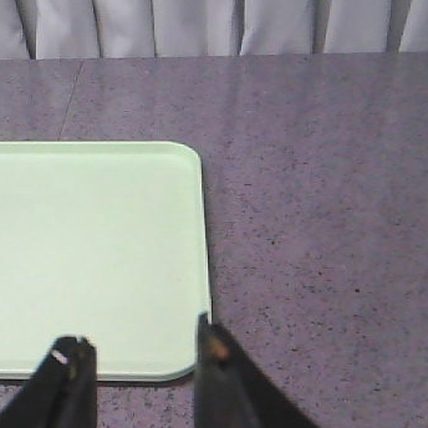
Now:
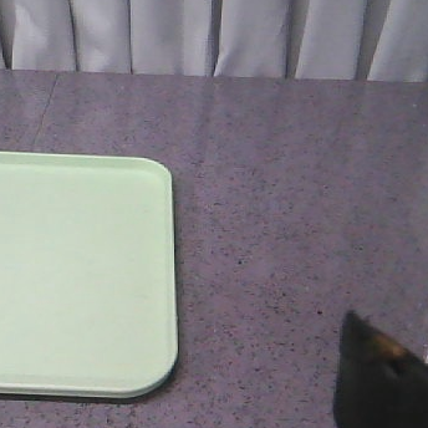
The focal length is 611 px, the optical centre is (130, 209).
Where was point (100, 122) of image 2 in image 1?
[126, 108]
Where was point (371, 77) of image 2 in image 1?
[402, 48]
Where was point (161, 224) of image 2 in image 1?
[191, 207]
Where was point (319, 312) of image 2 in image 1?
[356, 290]
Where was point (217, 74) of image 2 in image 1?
[242, 53]
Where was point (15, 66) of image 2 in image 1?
[39, 56]
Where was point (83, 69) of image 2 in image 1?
[107, 55]
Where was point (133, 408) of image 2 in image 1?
[171, 391]
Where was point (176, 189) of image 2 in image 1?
[205, 172]
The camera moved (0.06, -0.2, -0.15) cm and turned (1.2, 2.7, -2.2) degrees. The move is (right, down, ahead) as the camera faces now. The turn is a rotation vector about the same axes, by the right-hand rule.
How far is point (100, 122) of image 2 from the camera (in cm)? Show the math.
In image 1: (126, 108)
Lens distortion: small
With the camera's turn undone = (126, 108) rotated by (-1.2, -2.7, 2.2) degrees = (101, 120)
Parallax in y = 120 - 122 = -2 px, too small to triangulate
Estimated depth ≈ 64.3 cm
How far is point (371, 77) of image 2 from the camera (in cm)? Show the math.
In image 1: (402, 48)
Lens distortion: small
With the camera's turn undone = (402, 48) rotated by (-1.2, -2.7, 2.2) degrees = (372, 74)
Parallax in y = 74 - 77 = -3 px, too small to triangulate
Estimated depth ≈ 74.2 cm
